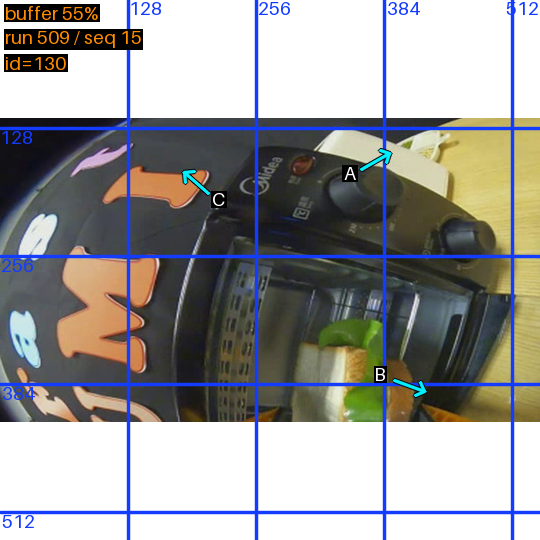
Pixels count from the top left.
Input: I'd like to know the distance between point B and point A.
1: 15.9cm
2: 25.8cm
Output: 2: 25.8cm
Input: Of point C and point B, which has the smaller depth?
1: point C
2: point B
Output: 2: point B
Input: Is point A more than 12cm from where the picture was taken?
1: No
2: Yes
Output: 2: Yes
